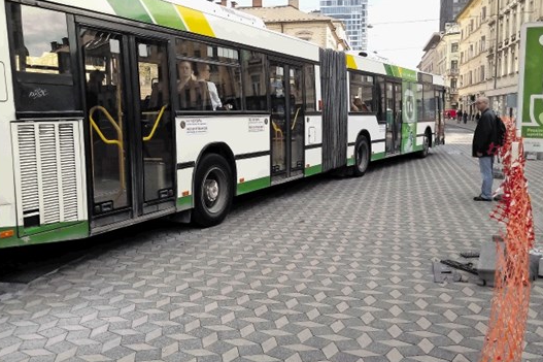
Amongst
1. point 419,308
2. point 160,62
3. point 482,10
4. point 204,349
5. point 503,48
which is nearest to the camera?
point 204,349

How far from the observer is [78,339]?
4128 millimetres

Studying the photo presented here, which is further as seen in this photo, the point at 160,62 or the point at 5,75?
the point at 160,62

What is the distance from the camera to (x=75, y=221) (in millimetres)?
5482

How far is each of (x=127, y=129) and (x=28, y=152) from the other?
1.33 m

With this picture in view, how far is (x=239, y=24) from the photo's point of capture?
8472 millimetres

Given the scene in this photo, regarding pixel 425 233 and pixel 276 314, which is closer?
pixel 276 314

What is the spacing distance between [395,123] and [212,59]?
938 cm

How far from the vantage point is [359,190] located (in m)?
11.6

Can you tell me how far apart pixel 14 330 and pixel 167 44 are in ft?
12.9

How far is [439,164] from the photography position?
56.1ft

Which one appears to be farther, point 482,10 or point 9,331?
point 482,10

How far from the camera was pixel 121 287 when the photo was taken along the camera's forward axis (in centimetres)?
532

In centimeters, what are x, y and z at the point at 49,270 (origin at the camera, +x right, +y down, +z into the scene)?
(-239, 97, 585)

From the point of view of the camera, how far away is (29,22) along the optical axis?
502 cm

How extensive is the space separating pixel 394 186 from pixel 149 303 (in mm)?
8365

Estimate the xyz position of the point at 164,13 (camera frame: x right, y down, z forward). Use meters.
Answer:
(-1.36, -2.13, 6.81)

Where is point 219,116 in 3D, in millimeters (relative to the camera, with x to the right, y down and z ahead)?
(-758, -957, 7898)

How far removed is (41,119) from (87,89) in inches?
26.0

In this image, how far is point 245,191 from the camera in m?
8.75

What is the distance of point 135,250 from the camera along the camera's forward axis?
6685mm

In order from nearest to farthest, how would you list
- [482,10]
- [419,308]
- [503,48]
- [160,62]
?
1. [419,308]
2. [160,62]
3. [503,48]
4. [482,10]

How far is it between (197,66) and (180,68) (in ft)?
1.20
